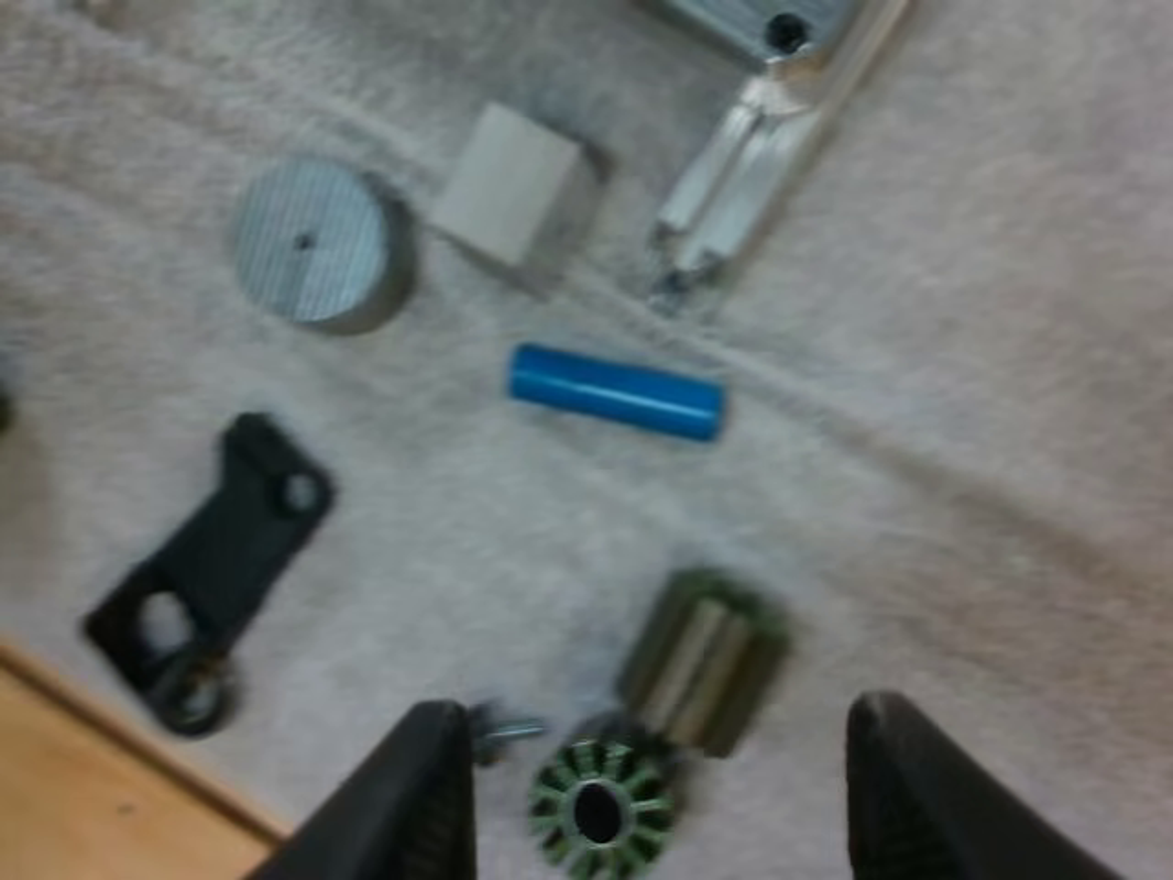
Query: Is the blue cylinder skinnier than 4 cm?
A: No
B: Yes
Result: B
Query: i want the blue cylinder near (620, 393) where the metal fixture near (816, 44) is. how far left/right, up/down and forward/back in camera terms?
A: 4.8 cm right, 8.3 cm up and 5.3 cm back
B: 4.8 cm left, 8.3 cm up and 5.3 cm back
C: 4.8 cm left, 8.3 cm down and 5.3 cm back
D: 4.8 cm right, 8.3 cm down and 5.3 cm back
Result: A
